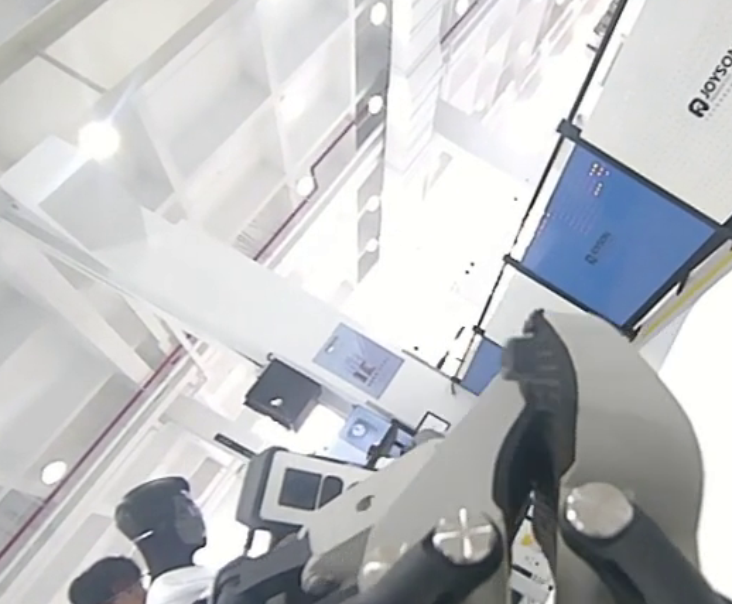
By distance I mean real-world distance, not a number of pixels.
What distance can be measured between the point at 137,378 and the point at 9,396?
99.2cm

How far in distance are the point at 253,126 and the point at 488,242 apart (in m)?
2.14

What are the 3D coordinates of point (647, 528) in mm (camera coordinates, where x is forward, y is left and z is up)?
(76, -38, -30)

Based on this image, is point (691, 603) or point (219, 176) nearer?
point (691, 603)

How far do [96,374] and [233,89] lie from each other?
249.7cm

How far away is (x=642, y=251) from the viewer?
3293 millimetres

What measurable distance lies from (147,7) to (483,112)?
9.590 ft

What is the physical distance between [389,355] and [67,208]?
6.774 feet

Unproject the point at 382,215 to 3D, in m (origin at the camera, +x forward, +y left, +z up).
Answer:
(6.541, -0.292, 0.841)

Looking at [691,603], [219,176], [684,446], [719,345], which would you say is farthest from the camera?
[219,176]

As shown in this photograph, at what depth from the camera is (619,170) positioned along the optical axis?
119.73 inches

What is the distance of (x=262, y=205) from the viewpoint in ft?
20.48

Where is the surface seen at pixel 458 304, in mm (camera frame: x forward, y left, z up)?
(5744, -922, -14)

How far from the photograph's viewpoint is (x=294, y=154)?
6.20 meters

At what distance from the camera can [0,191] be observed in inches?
157.19

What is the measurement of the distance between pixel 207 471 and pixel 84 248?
2461mm

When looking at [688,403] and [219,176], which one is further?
[219,176]

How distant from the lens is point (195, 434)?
20.062ft

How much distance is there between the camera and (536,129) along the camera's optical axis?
597.4 centimetres

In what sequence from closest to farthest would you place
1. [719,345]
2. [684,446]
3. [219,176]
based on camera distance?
[684,446] < [719,345] < [219,176]

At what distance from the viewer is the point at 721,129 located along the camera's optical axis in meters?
2.51

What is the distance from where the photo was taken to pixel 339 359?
4.63m

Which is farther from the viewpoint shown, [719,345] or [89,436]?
[89,436]
